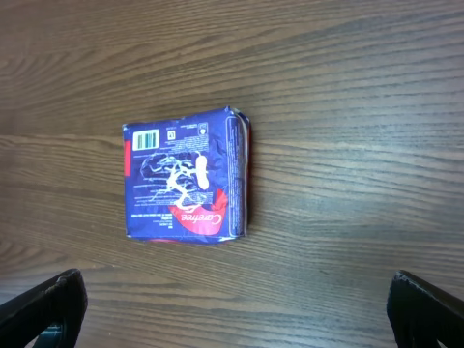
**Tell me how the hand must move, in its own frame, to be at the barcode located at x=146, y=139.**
left: 9.0 cm, down: 2.9 cm, forward: 22.7 cm

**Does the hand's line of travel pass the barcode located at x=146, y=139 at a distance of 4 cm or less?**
no

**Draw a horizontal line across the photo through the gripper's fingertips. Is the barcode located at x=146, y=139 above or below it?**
above

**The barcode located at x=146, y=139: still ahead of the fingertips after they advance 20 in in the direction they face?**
no

